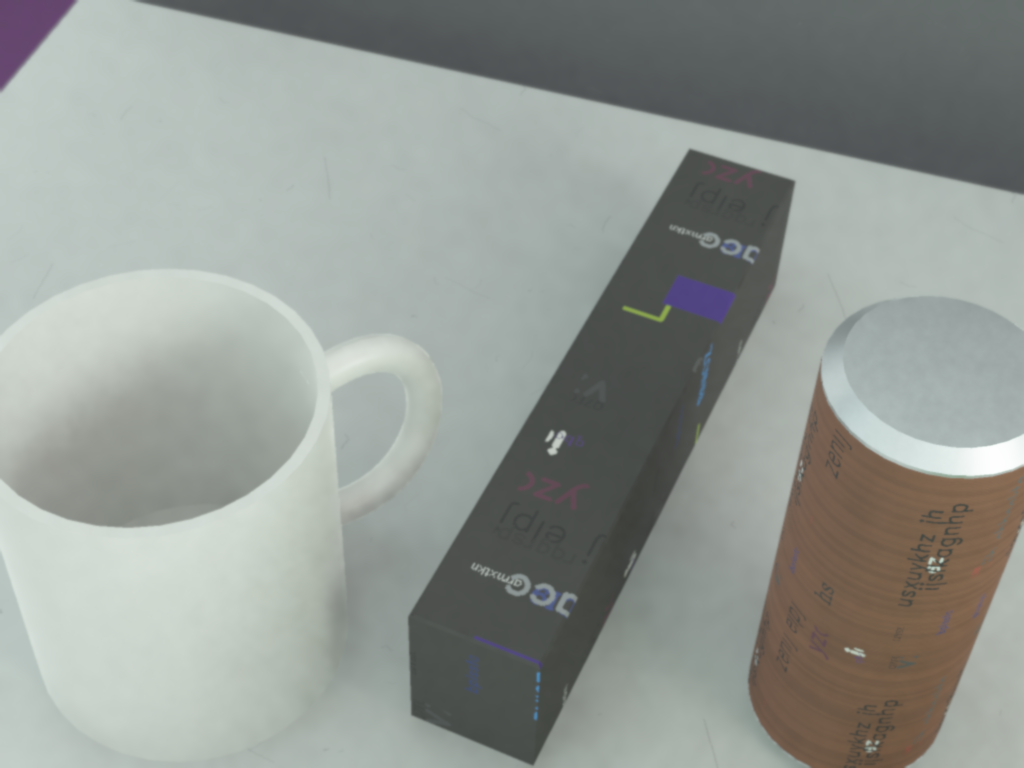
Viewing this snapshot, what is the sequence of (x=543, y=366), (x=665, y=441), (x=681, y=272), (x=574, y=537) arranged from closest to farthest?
(x=574, y=537) → (x=665, y=441) → (x=681, y=272) → (x=543, y=366)

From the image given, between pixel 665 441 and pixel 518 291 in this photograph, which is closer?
pixel 665 441

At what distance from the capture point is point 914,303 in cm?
38.4

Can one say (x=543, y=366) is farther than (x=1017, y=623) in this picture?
Yes

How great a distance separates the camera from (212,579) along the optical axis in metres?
0.398

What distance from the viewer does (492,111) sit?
0.638 metres

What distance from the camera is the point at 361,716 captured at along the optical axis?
463mm

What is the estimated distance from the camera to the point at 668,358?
0.489 meters

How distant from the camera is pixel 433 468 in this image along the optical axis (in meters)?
0.522

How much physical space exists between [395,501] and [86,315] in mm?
118

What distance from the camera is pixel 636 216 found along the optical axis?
60.1 centimetres

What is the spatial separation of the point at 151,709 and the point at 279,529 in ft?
0.223

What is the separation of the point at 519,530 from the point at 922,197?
0.799 ft

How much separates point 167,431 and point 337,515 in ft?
0.224

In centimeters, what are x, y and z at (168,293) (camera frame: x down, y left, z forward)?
(-2.3, 8.8, 44.1)

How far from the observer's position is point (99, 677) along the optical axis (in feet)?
1.400

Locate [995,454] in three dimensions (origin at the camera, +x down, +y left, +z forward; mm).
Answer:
(15, -101, 357)

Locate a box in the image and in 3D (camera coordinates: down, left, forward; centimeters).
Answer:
[596, 462], at (2.1, -2.3, 46.2)
